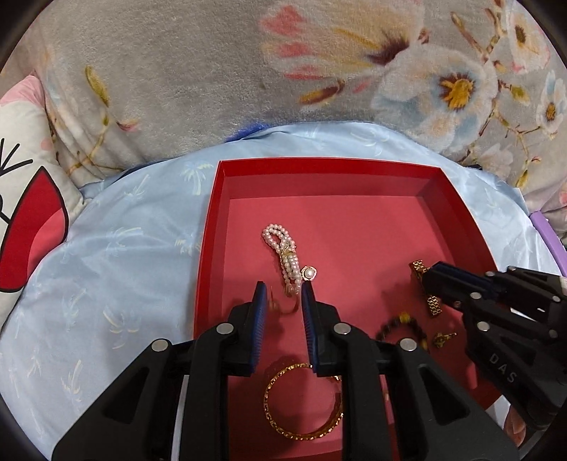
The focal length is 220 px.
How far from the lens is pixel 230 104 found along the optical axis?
22.8cm

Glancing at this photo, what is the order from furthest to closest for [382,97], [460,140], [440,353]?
[460,140], [382,97], [440,353]

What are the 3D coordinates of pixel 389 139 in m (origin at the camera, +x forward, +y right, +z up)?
(0.243, 0.138, 0.119)

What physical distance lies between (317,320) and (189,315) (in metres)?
0.12

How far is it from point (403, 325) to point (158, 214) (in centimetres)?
25.8

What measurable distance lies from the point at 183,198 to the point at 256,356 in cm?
19.7

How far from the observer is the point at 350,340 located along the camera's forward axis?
0.227 feet

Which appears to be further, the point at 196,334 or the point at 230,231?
the point at 230,231

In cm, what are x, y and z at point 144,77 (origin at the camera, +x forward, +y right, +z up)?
(16.9, -16.3, 17.9)

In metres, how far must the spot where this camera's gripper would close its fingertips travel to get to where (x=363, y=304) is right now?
0.07

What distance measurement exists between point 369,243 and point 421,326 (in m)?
0.09

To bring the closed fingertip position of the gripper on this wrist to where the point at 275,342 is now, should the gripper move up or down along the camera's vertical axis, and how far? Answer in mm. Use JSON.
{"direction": "down", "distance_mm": 45}

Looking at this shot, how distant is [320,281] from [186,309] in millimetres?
112

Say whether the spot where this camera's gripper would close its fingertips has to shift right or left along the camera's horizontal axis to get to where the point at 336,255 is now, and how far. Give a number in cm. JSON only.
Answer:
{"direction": "right", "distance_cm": 4.6}

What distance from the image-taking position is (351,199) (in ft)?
0.73

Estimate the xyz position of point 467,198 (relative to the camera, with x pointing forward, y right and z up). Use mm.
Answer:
(227, 263, 46)

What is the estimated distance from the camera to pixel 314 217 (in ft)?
0.68

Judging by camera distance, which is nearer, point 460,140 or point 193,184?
point 193,184

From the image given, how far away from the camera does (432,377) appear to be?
0.151 feet

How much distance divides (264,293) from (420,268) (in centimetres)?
15.1

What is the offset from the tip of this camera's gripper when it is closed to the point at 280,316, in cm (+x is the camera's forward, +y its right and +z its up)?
(2.2, -0.2, -2.9)

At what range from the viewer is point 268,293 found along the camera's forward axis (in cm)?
16.3

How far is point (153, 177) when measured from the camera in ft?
0.80

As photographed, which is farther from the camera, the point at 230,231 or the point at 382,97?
the point at 382,97

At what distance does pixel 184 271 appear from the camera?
17.8cm

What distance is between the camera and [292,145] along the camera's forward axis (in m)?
0.24

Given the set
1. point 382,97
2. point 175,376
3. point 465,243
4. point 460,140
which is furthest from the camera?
point 460,140
